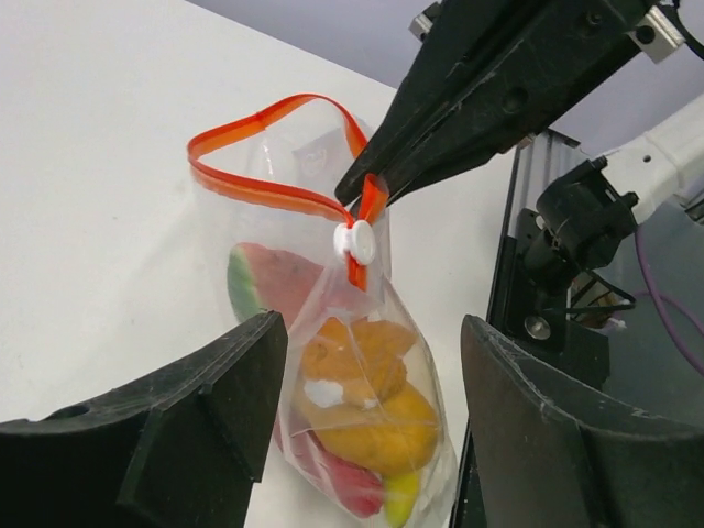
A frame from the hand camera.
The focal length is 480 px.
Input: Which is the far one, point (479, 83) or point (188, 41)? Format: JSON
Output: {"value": "point (188, 41)"}
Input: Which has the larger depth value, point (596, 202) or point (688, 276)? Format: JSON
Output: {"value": "point (688, 276)"}
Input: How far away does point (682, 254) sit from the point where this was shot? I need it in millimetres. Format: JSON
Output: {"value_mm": 639}
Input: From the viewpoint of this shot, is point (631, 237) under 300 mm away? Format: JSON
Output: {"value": false}
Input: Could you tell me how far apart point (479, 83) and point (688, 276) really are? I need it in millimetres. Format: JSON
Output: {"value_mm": 607}
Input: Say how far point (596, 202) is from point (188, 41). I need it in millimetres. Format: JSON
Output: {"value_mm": 565}
